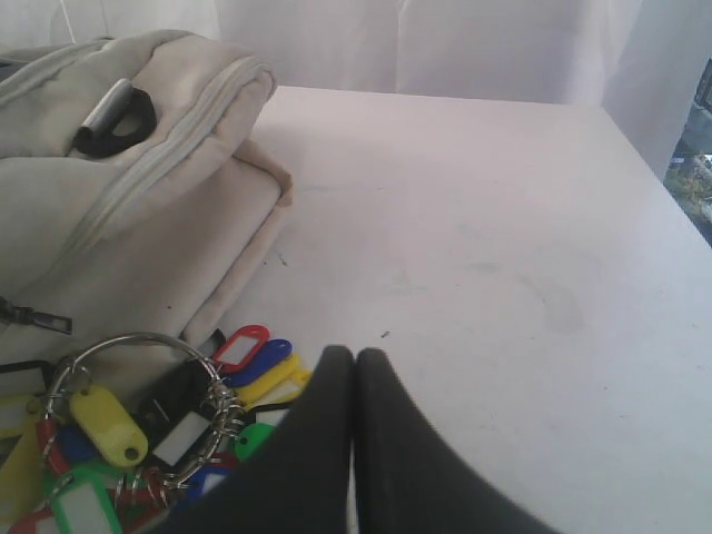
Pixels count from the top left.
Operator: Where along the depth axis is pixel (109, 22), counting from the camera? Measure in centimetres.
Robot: I'd say 73.5 cm.
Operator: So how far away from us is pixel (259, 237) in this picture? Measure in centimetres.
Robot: That's 40.5 cm.
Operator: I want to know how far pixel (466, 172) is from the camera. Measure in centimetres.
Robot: Looks like 53.2 cm.
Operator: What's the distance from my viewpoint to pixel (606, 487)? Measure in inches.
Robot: 10.8 in or so.
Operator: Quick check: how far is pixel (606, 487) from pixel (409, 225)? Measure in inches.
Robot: 9.5 in
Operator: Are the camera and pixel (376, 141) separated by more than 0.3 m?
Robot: Yes.
